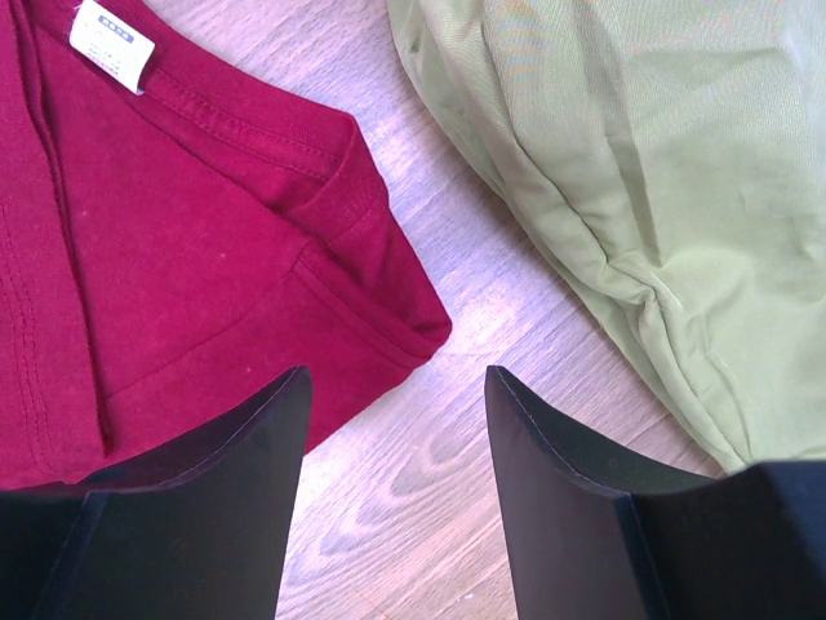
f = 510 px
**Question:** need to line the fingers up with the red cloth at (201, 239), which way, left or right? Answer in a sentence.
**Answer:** The side of the gripper that the red cloth at (201, 239) is on is the left.

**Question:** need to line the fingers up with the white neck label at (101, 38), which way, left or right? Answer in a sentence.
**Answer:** The side of the gripper that the white neck label at (101, 38) is on is the left.

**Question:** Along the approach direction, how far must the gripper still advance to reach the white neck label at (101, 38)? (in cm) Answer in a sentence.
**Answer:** Measured along the approach axis, the fingertips are short of the white neck label at (101, 38) by 10.6 centimetres.

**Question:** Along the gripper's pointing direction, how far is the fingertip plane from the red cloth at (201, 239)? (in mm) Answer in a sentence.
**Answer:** Along the gripper's pointing direction, the red cloth at (201, 239) lies ahead of the fingertips by 68 millimetres.

